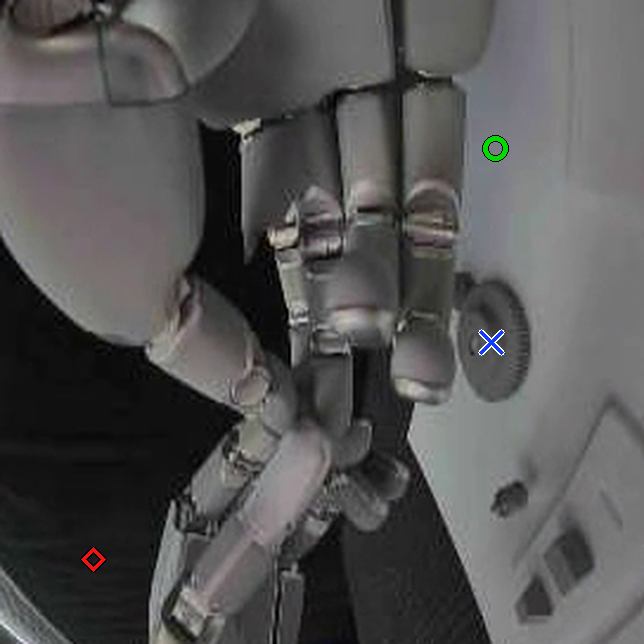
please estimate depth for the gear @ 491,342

7.4 in

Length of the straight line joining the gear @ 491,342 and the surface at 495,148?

3.8 in

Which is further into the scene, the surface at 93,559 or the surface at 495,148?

the surface at 93,559

